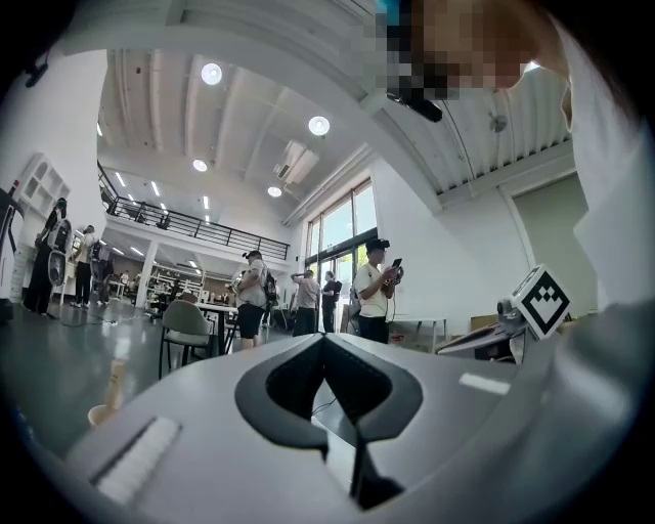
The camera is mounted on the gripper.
point (191, 184) depth - 4.99m
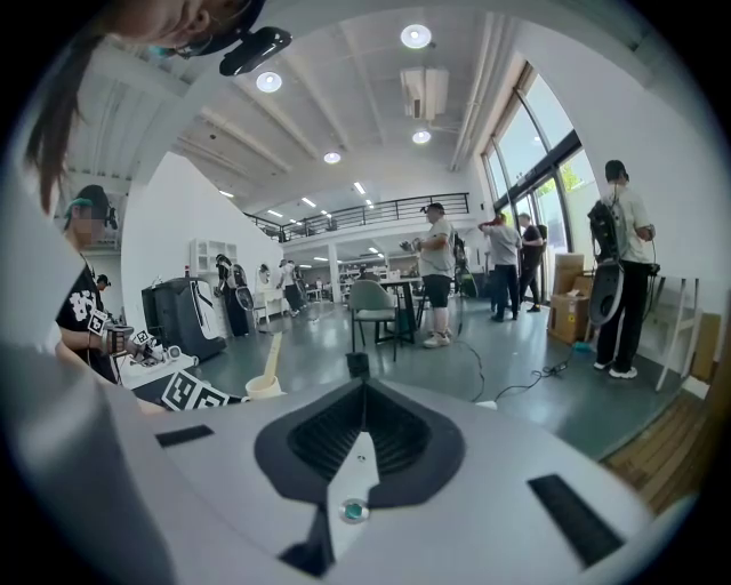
point (448, 230) depth - 1.75m
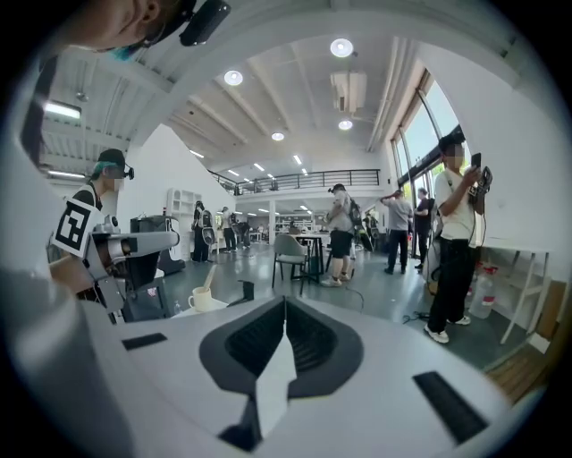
point (233, 126) depth - 5.84m
